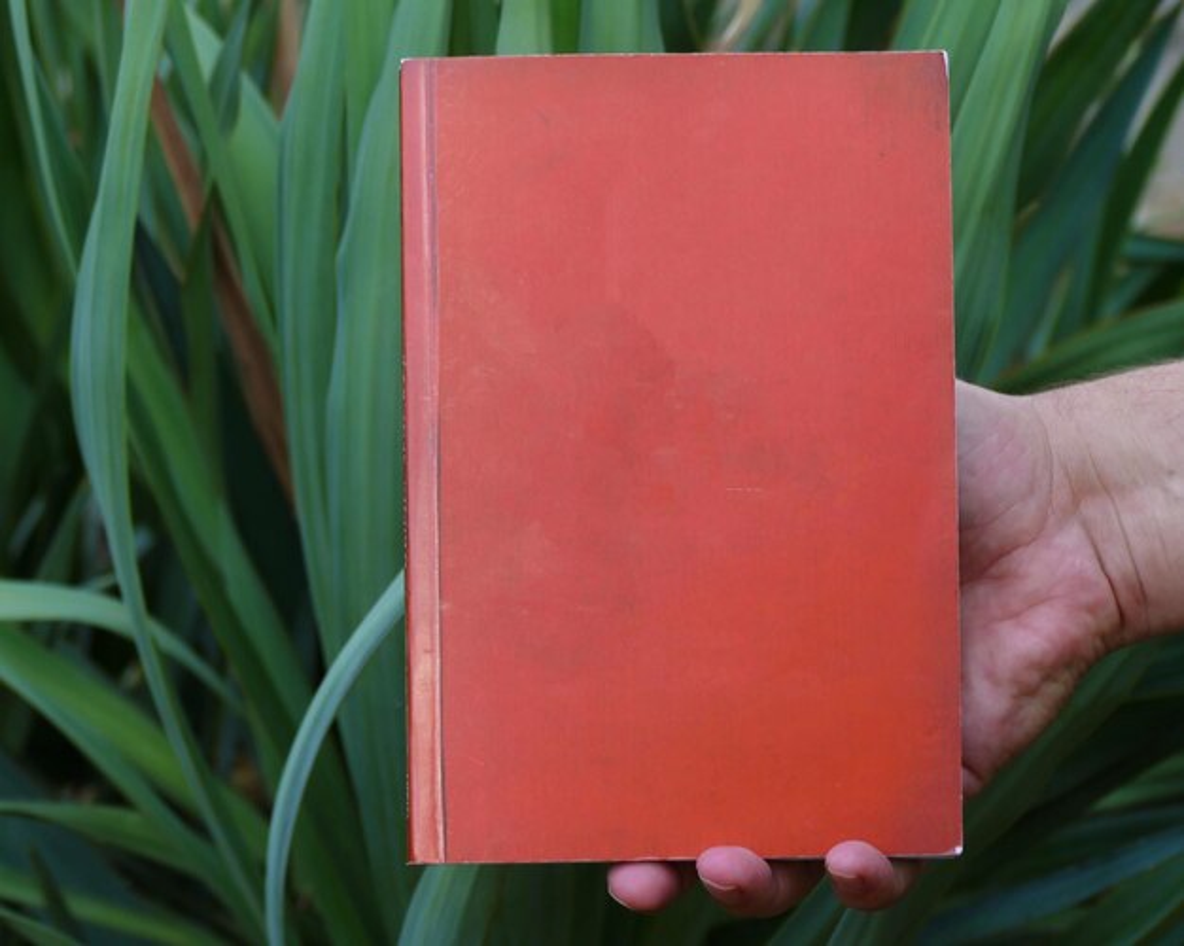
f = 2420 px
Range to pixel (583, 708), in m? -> about 0.574 m
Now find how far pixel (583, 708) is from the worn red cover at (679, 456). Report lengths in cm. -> about 6.4 cm
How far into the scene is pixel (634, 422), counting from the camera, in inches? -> about 22.5 in
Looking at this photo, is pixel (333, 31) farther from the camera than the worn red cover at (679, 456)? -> yes
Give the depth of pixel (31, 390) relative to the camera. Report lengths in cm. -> about 80.4 cm
